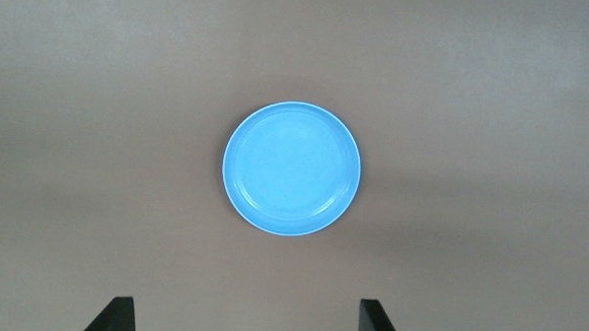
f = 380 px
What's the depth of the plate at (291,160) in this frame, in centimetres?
Approx. 56.2cm

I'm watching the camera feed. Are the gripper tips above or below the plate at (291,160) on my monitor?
Below

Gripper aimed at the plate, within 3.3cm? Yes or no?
No

